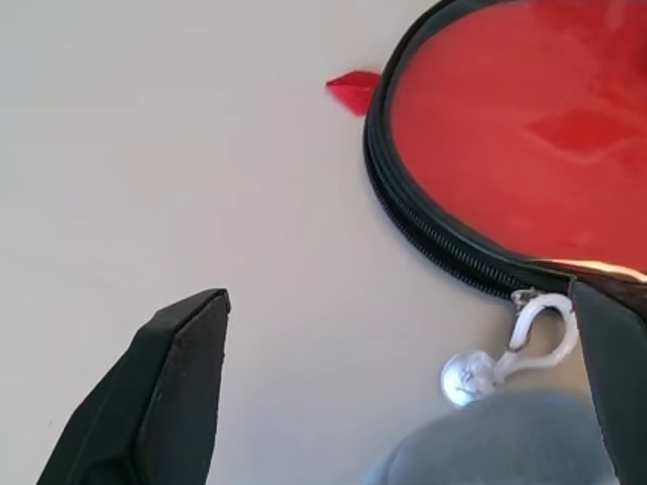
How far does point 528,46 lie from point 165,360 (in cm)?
25.4

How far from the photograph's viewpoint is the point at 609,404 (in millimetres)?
101

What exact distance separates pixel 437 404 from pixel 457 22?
0.19m

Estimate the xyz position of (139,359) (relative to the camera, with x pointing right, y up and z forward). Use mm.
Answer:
(-28, -18, 93)

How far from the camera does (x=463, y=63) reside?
0.29 m

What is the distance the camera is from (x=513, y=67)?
281 mm

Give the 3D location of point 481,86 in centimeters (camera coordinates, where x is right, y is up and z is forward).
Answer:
(7.3, 7.2, 27.9)

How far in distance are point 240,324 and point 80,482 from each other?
0.17 m

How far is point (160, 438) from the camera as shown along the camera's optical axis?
0.278ft

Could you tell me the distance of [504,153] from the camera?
0.26m

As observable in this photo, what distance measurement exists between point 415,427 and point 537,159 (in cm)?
12.4

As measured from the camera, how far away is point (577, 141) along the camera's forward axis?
254 millimetres

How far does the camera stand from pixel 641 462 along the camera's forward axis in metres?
0.09

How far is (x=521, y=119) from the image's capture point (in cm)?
26.5

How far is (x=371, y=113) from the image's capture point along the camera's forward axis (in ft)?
0.92

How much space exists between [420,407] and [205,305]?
122 millimetres

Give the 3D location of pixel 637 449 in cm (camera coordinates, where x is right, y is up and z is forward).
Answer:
(5.0, -3.3, 9.0)
